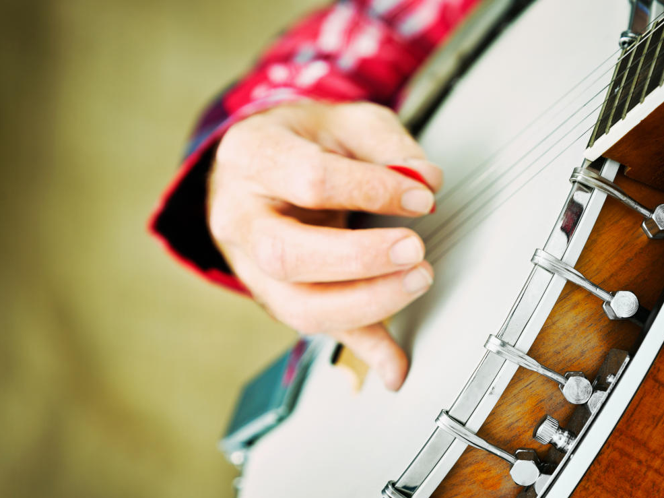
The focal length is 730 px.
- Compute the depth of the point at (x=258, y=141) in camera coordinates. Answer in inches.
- 15.5 inches
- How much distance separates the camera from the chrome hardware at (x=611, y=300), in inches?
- 11.0 inches
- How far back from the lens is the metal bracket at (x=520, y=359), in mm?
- 279 millimetres
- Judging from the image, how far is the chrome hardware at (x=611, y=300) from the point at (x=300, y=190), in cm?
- 16.5 centimetres
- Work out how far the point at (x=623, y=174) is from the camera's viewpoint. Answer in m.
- 0.288 metres
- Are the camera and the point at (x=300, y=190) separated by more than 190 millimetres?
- yes
